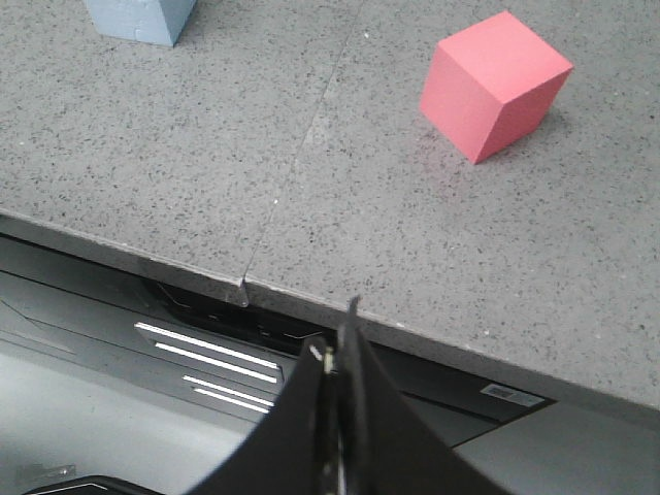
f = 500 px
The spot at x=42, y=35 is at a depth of 39 centimetres.
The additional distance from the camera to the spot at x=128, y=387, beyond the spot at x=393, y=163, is 75 centimetres.
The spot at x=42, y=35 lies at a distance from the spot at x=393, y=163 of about 29 centimetres.
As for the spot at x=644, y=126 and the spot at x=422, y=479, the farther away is the spot at x=644, y=126.
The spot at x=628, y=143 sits 36 centimetres from the camera.
